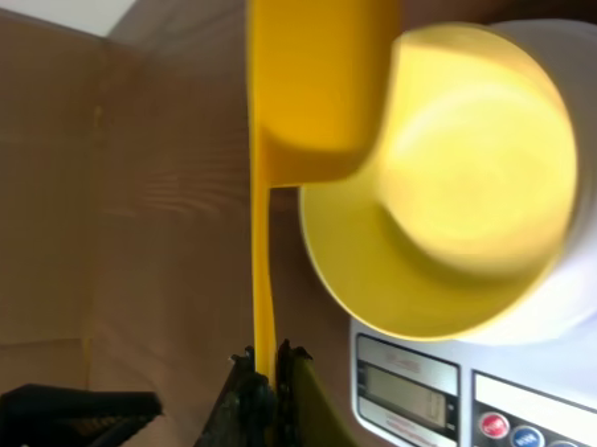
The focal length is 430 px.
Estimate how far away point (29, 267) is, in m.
0.800
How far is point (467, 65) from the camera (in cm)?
16.4
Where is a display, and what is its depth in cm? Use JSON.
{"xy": [392, 389], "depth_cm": 24.5}
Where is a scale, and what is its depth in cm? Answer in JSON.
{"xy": [557, 405], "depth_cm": 17.4}
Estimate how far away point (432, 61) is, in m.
0.170
